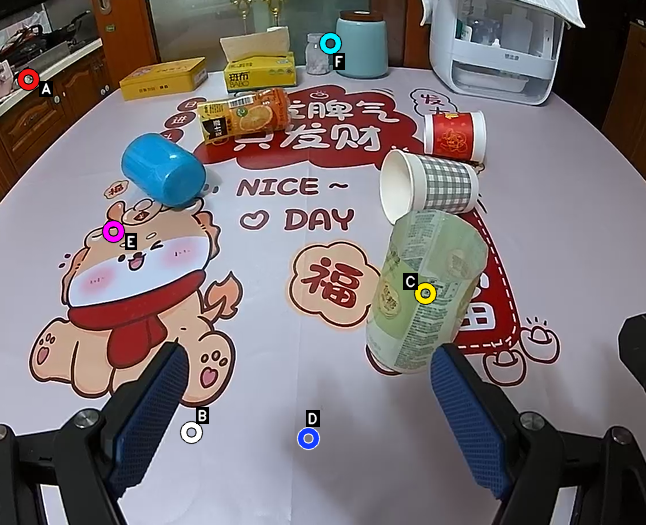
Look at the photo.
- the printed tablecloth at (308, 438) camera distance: 21 cm
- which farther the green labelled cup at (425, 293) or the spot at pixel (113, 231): the spot at pixel (113, 231)
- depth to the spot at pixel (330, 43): 68 cm
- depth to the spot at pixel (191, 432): 21 cm
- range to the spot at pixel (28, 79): 98 cm
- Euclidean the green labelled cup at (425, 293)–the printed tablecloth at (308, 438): 12 cm
